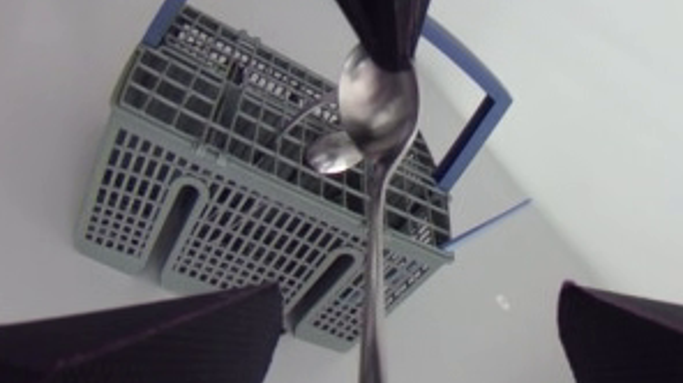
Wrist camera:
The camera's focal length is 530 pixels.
Question: please estimate depth for the spot at (250, 241)
[a] 30.2 centimeters
[b] 21.3 centimeters
Answer: [a]

Question: please estimate depth for the spot at (169, 95)
[a] 27.1 centimeters
[b] 13.3 centimeters
Answer: [a]

Question: please estimate depth for the spot at (201, 312)
[a] 8.0 centimeters
[b] 4.1 centimeters
[c] 5.7 centimeters
[d] 11.3 centimeters
Answer: [a]

Question: please estimate depth for the spot at (224, 358)
[a] 8.7 centimeters
[b] 5.3 centimeters
[c] 14.2 centimeters
Answer: [a]

Question: please estimate depth for the spot at (550, 365)
[a] 50.2 centimeters
[b] 6.4 centimeters
[c] 25.3 centimeters
[d] 12.7 centimeters
Answer: [a]

